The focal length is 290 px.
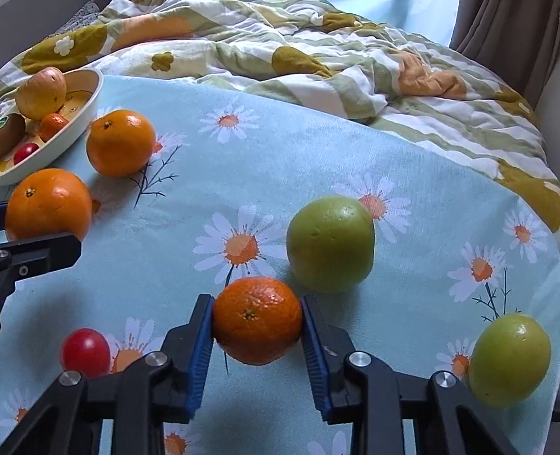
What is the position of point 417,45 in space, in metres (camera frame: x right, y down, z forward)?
(0.486, -0.617, 0.777)

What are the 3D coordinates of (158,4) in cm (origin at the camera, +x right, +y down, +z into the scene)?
(-40.1, -78.8, 73.2)

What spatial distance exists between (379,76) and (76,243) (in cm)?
65.6

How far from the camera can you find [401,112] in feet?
1.95

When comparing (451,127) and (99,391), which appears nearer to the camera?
(99,391)

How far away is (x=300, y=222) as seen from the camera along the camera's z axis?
0.15 m

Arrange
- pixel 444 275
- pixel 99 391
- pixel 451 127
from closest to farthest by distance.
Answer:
pixel 99 391
pixel 444 275
pixel 451 127

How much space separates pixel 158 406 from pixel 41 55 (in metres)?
1.12

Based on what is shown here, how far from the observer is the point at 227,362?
14.7 centimetres

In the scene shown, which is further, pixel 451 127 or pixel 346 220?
pixel 451 127

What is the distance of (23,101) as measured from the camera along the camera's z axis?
0.723ft

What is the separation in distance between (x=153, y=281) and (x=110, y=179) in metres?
0.11

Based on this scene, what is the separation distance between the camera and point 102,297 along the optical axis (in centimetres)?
16.2

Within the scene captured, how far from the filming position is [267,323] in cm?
9.9

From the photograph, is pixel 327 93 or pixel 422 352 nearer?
pixel 422 352

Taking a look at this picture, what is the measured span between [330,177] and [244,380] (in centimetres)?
15.4

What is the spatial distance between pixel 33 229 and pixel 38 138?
0.24 m

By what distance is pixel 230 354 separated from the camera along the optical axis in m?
0.11

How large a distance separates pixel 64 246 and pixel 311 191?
16.4cm

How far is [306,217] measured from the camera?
0.15m

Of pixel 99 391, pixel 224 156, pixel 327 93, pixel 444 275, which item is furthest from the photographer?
pixel 327 93

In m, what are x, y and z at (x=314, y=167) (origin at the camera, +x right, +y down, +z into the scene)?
(0.027, -0.047, 0.224)

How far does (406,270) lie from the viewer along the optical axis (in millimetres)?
178
